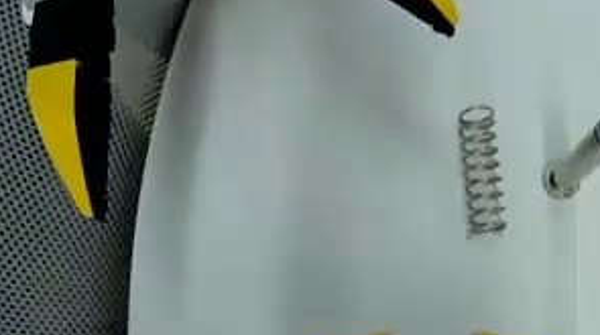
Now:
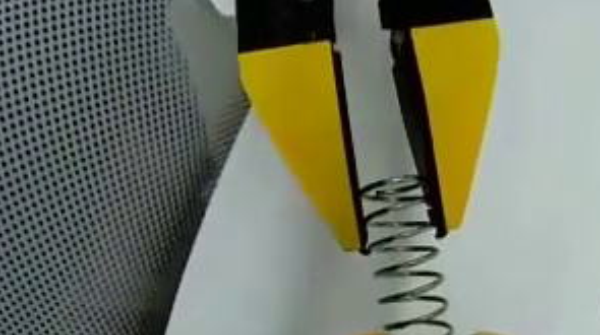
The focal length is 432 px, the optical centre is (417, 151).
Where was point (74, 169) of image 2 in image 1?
[26, 189]
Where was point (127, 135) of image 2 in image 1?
hidden
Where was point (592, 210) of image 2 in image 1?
[505, 93]
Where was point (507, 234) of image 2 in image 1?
[419, 136]
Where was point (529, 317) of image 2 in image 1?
[463, 214]
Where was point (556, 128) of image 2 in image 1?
hidden
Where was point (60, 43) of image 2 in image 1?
out of view
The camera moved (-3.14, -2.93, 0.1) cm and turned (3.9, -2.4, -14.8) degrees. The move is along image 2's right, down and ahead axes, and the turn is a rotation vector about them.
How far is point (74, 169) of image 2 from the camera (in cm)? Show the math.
Same point in image 1: (26, 189)
Lens distortion: too large to triangulate
Depth ≈ 14.1 cm
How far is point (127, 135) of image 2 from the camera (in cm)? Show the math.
Same point in image 1: hidden, so can't triangulate
Depth ≈ 16.7 cm
